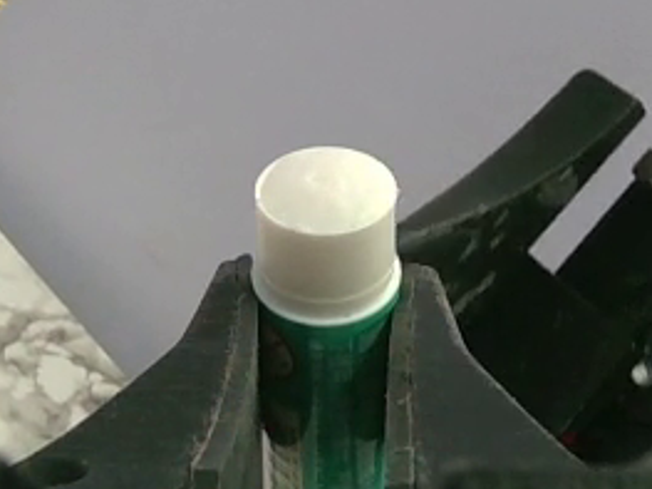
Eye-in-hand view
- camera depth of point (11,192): 36 inches.
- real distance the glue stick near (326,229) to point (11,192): 33 inches.
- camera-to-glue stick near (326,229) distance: 5 inches.
